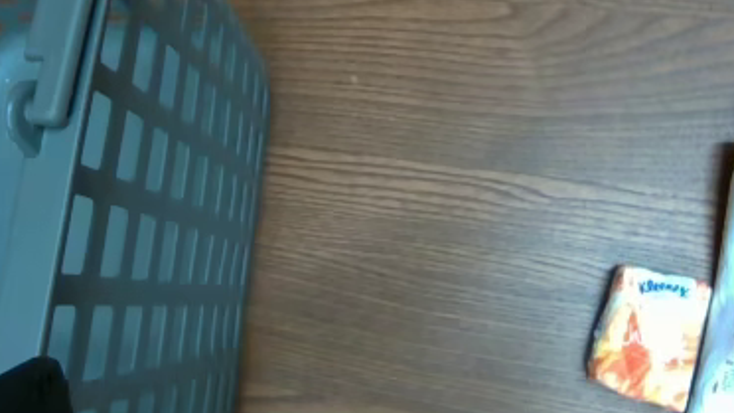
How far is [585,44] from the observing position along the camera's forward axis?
0.431 m

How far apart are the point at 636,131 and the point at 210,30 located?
0.276 metres

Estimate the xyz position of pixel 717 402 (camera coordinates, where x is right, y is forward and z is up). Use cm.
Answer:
(19.9, 35.8, -11.1)

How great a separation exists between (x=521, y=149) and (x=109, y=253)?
27.3cm

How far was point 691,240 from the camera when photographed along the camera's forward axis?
0.398 meters

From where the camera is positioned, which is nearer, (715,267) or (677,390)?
(677,390)

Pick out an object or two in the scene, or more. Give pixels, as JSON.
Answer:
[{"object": "grey mesh basket", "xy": [0, 107]}]

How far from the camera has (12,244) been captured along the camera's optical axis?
0.620 ft

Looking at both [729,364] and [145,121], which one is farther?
[729,364]

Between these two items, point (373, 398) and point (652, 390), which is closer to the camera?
point (652, 390)

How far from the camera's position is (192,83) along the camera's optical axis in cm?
32.4

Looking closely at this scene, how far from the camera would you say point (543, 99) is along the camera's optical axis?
43.1cm

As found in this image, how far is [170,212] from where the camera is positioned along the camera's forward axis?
11.98 inches

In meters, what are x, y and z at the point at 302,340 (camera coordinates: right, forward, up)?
(-0.042, 0.440, -0.090)

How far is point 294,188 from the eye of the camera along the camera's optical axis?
457 millimetres

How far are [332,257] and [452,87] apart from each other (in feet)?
0.475

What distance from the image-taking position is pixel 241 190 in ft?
1.340

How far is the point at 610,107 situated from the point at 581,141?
0.031 m
